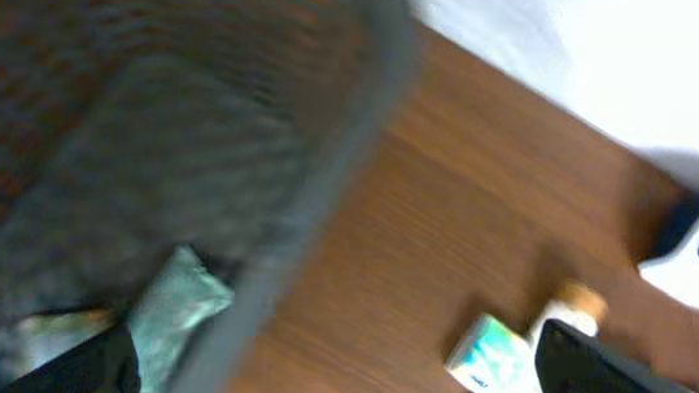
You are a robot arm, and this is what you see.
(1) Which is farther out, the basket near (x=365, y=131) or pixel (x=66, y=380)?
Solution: basket near (x=365, y=131)
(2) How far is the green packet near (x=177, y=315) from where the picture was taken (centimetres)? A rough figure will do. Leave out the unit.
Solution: 36
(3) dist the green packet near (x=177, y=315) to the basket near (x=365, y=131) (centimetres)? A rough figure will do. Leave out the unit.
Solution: 26
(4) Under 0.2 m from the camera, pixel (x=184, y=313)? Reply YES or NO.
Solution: NO
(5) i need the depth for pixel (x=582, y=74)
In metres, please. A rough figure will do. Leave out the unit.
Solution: 0.49
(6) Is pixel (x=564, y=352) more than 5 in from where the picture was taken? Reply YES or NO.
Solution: NO
